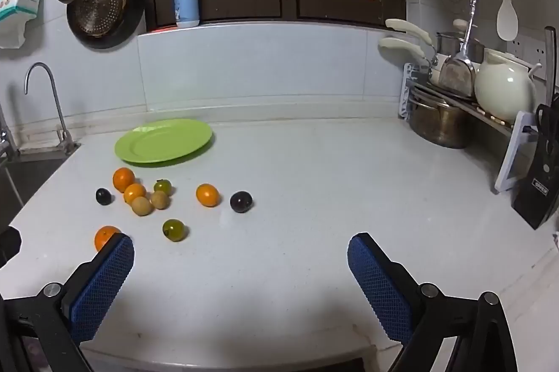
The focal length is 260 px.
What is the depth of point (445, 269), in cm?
22.2
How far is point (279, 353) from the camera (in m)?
0.177
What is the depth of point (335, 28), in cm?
56.7
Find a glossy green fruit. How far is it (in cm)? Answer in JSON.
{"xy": [174, 229], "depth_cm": 30.3}
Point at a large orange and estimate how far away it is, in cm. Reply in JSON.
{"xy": [123, 178], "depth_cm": 39.3}
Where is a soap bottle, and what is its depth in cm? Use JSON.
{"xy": [186, 6], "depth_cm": 54.4}
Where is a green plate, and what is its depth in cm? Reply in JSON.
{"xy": [163, 140], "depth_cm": 57.6}
